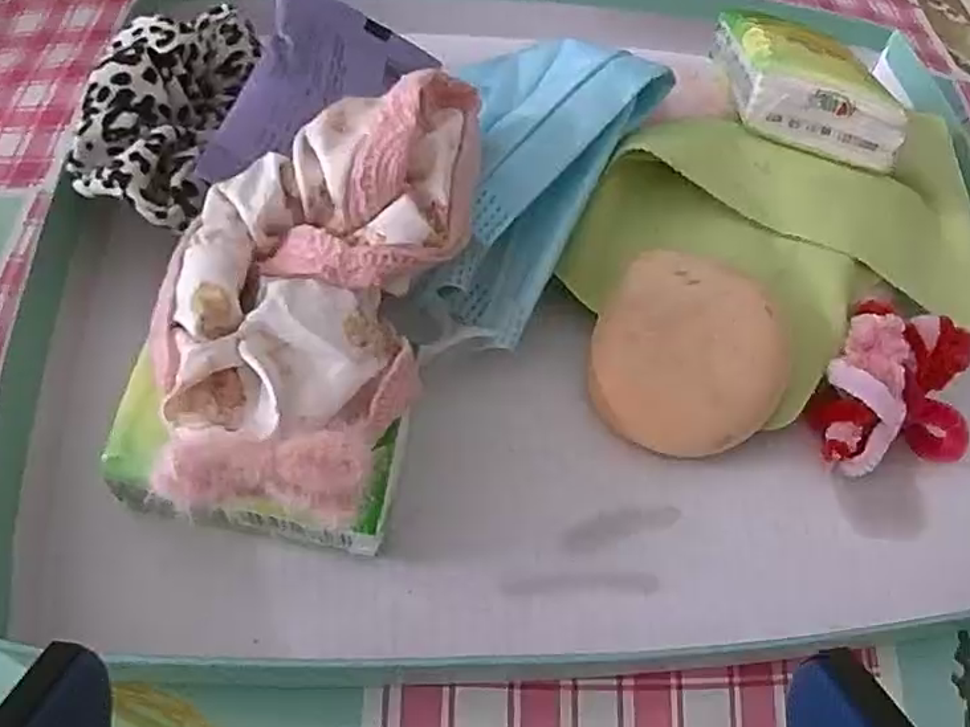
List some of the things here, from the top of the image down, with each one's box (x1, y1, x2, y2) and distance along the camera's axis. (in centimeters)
leopard print scrunchie: [66, 5, 261, 232]; 20.0 cm
green tissue pack: [714, 9, 909, 172]; 19.2 cm
blue face mask: [392, 40, 673, 354]; 19.0 cm
beige round sponge: [588, 250, 790, 458]; 18.4 cm
green tissue pack: [101, 347, 408, 556]; 16.9 cm

